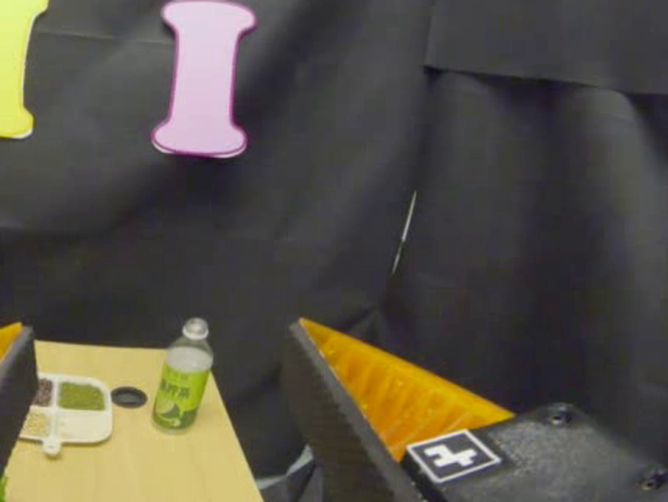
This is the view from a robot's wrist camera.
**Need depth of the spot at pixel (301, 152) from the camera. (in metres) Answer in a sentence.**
From the lens, the spot at pixel (301, 152) is about 0.879 metres away.

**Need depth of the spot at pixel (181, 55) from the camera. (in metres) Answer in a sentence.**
From the lens, the spot at pixel (181, 55) is about 0.729 metres away.

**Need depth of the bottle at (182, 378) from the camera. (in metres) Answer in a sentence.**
From the lens, the bottle at (182, 378) is about 0.575 metres away.

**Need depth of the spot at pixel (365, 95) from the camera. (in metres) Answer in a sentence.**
From the lens, the spot at pixel (365, 95) is about 0.885 metres away.

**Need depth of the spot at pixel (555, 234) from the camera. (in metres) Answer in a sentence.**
From the lens, the spot at pixel (555, 234) is about 0.738 metres away.

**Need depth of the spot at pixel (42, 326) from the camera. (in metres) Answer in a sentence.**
From the lens, the spot at pixel (42, 326) is about 0.816 metres away.

